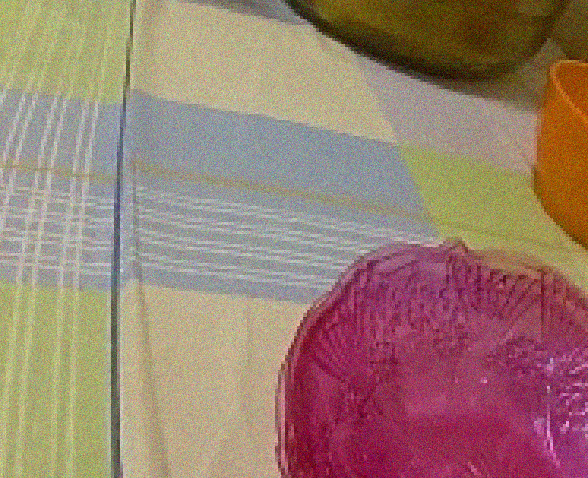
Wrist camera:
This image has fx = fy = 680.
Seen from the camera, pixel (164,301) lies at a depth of 28 cm.
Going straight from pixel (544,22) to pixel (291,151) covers 26 cm.
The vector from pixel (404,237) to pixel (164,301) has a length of 14 cm.
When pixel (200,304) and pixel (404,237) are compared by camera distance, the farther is pixel (404,237).
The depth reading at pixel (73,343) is 25 cm.
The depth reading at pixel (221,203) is 33 cm.
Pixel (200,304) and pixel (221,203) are 7 cm apart.
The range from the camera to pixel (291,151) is 38 cm.
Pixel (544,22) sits 50 cm from the camera.
